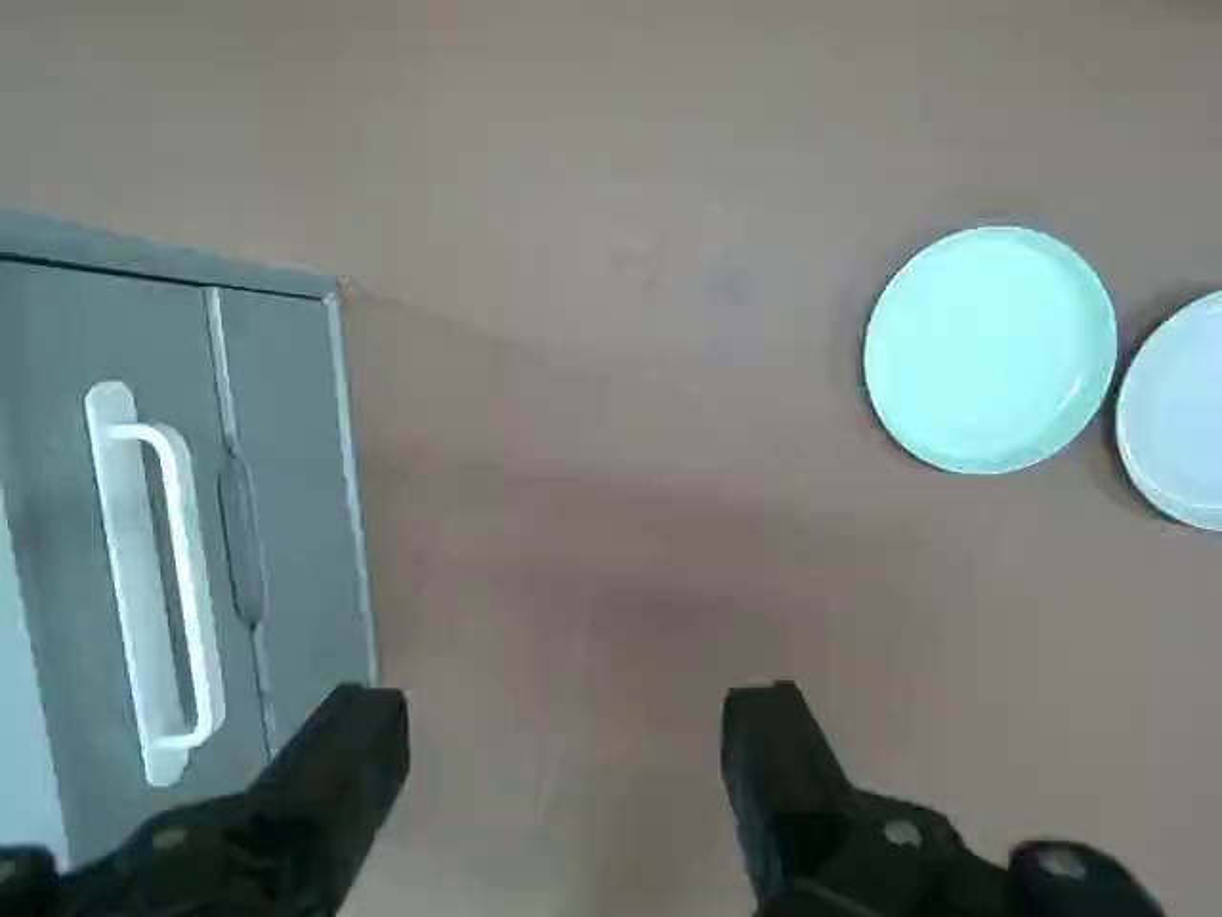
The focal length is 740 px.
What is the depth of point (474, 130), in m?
0.57
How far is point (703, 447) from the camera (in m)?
0.59
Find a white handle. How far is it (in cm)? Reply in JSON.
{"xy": [117, 434], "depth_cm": 35.0}
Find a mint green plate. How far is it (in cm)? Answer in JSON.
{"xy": [990, 335], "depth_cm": 56.2}
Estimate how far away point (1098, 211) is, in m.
0.55
